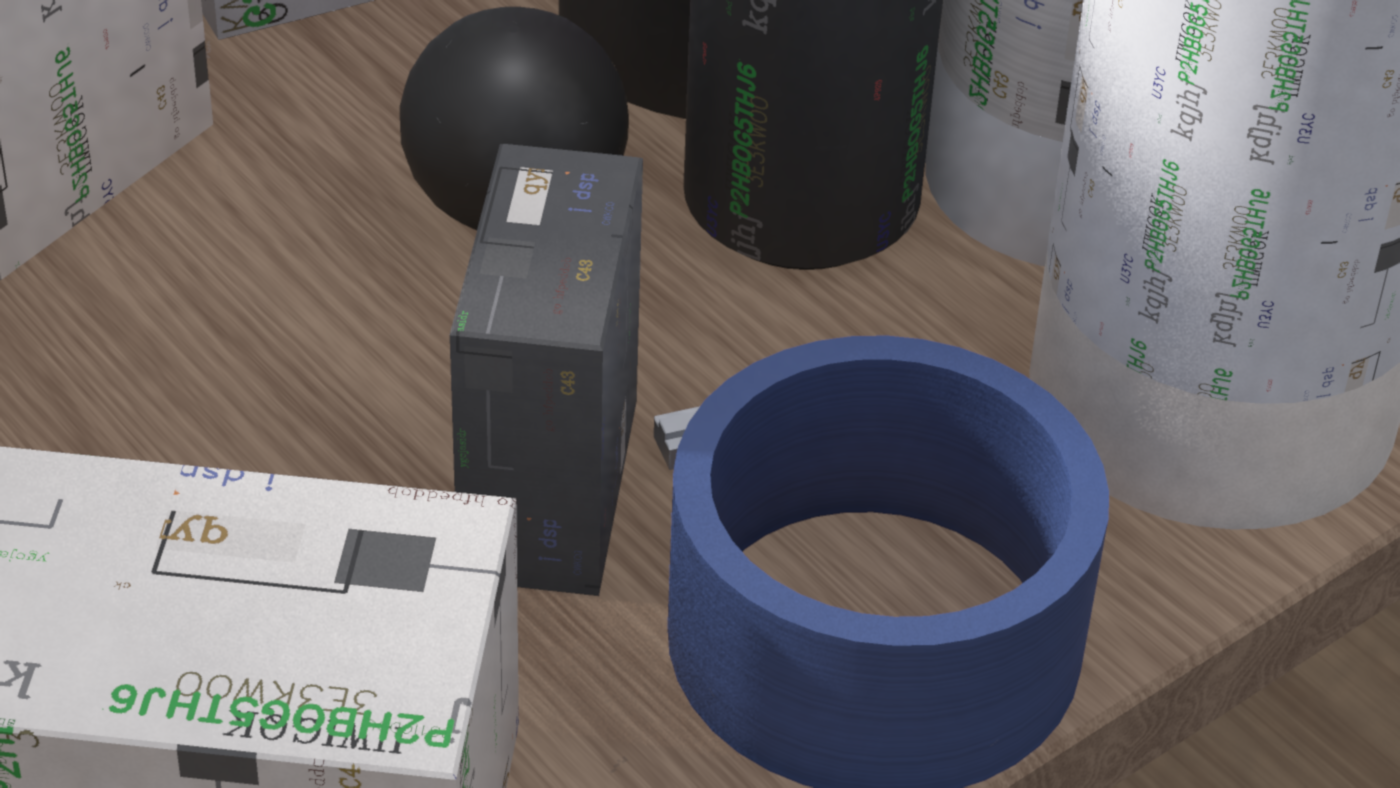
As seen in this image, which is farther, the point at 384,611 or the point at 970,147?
the point at 970,147

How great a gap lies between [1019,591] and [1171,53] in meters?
0.114

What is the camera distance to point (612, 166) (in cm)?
66.7

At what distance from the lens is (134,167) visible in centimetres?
77.2

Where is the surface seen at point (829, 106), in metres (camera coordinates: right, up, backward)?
(0.030, 0.068, -0.717)

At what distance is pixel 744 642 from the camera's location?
62.2cm

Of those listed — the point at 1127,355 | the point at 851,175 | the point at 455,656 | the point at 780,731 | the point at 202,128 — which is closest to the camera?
the point at 455,656

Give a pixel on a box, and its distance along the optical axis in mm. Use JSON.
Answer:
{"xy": [551, 355], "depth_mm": 628}

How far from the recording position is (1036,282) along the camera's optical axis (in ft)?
2.491

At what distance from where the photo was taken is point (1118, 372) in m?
0.682

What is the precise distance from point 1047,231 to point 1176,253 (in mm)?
107

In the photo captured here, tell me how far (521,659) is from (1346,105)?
8.30 inches

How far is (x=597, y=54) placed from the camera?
2.434 feet

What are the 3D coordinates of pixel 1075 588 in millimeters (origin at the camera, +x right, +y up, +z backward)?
(77, -40, -621)

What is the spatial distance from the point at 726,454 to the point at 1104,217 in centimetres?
9.7

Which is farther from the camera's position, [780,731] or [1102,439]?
[1102,439]

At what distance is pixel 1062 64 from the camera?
2.366ft

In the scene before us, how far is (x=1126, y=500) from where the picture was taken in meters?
0.703
